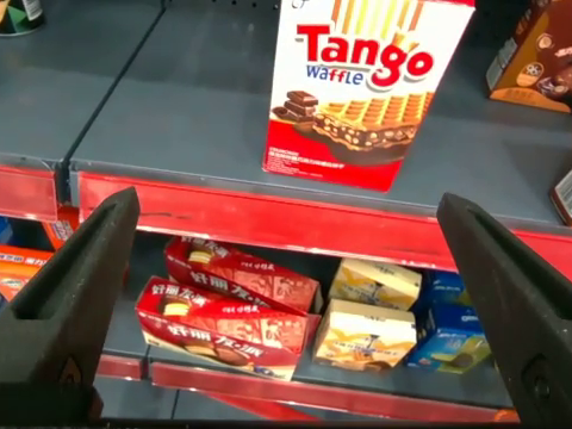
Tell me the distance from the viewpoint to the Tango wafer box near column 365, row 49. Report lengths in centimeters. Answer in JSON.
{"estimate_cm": 22.3}

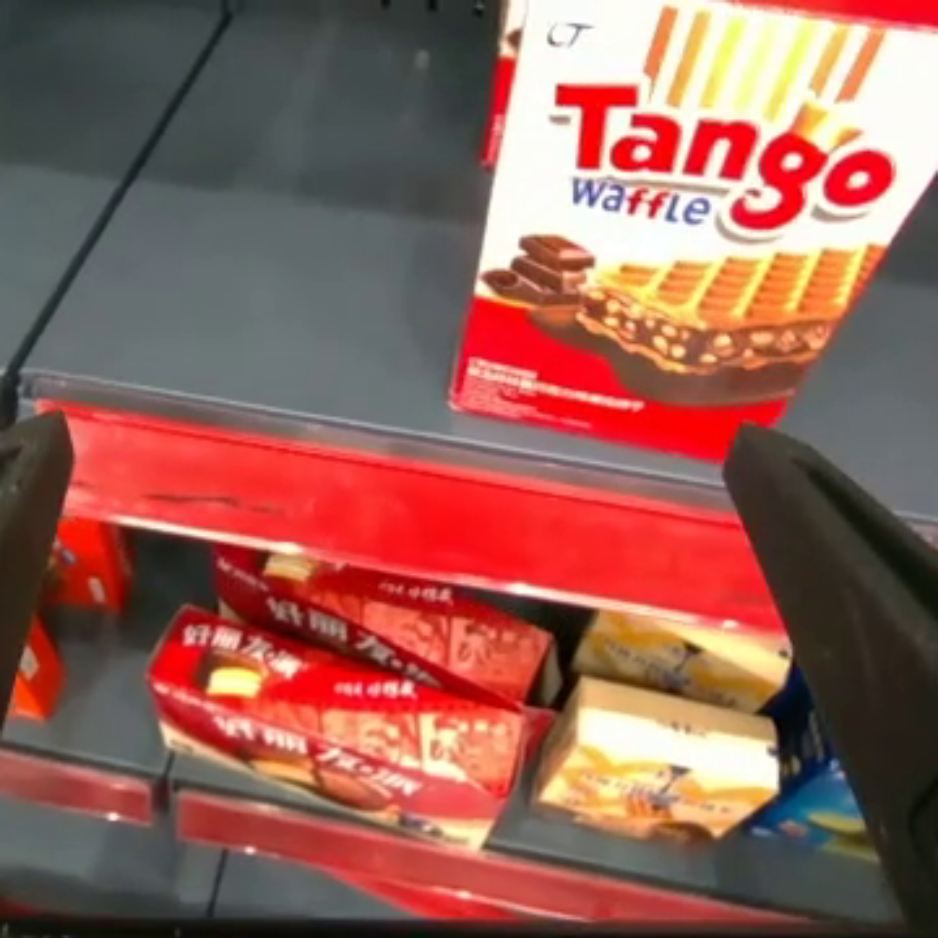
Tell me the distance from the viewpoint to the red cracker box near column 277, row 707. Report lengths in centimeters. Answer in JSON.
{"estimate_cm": 56.1}

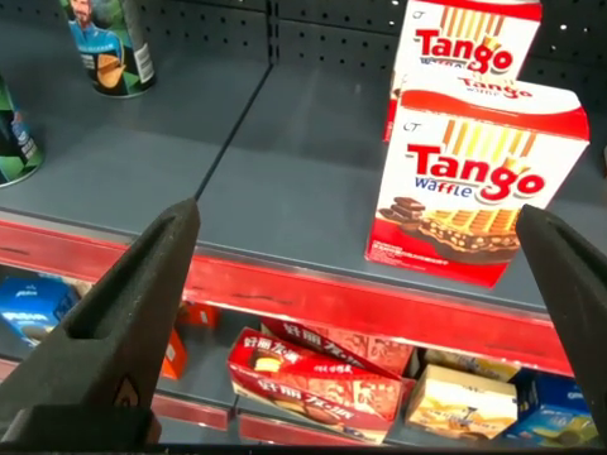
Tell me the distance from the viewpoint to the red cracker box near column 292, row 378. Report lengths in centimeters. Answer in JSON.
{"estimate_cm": 58.5}

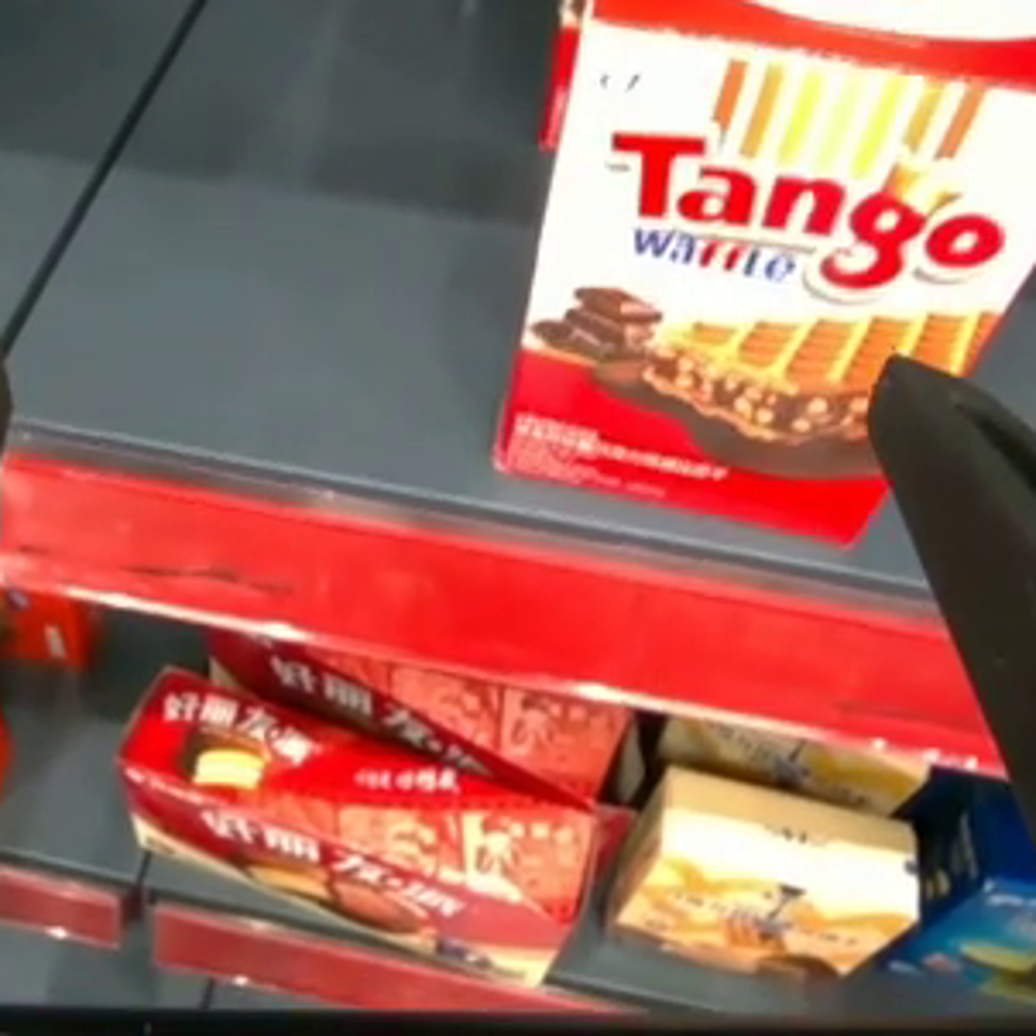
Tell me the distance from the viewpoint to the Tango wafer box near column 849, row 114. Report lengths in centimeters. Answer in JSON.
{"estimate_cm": 21.2}

